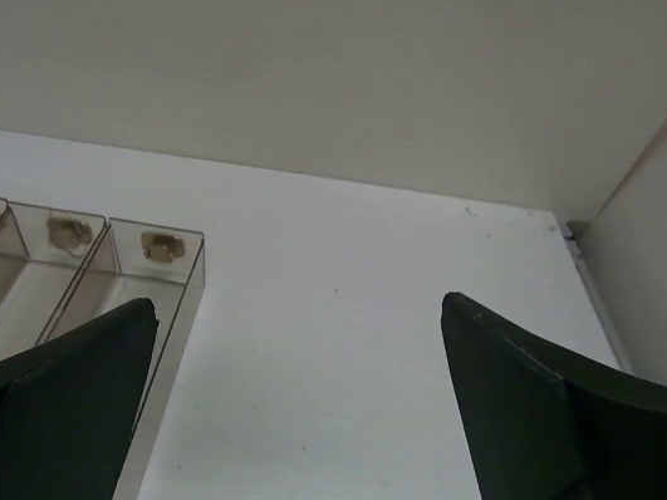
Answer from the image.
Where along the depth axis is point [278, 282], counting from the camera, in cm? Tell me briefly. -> The camera is separated from point [278, 282] by 46.1 cm.
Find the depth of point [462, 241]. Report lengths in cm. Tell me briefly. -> The depth of point [462, 241] is 54.2 cm.
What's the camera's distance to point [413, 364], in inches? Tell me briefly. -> Along the camera's viewing axis, point [413, 364] is 16.6 in out.
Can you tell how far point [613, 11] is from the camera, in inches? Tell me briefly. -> From the lens, point [613, 11] is about 17.1 in away.
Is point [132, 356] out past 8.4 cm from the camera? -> Yep.
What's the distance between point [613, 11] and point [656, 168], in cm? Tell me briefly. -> From point [613, 11] to point [656, 168] it is 17.0 cm.
